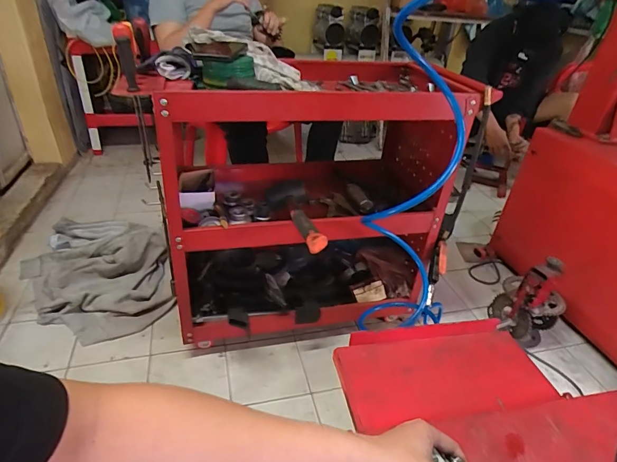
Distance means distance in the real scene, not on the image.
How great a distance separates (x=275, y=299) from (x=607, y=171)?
1.04 meters

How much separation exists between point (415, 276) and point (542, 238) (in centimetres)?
56.3

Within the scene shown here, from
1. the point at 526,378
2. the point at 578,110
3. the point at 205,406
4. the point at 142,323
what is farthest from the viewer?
the point at 578,110

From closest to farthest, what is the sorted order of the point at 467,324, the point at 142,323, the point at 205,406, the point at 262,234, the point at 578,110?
the point at 205,406 → the point at 467,324 → the point at 262,234 → the point at 142,323 → the point at 578,110

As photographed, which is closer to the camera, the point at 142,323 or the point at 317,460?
the point at 317,460

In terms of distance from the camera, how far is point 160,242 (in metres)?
1.29

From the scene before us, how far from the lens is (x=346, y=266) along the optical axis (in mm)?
1268

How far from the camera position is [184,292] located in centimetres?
98.4

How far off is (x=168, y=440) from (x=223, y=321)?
0.70 meters

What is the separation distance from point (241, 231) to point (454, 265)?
3.210 ft

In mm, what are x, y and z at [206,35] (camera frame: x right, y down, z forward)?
(-215, -413, 832)

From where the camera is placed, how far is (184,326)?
101.4 cm

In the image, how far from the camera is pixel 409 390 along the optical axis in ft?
2.17

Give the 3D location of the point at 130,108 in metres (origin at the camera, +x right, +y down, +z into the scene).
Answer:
(-0.883, -0.606, 1.953)

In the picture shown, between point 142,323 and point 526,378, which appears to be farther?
point 142,323

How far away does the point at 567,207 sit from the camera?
1.27 meters

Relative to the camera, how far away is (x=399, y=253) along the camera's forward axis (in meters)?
1.18

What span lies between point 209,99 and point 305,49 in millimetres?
2244

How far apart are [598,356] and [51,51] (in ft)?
8.07

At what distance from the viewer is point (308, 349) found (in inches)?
43.66

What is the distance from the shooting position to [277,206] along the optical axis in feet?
3.33

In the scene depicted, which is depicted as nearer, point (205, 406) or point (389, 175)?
point (205, 406)

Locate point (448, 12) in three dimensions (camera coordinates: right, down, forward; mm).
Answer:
(824, -1291, 2323)
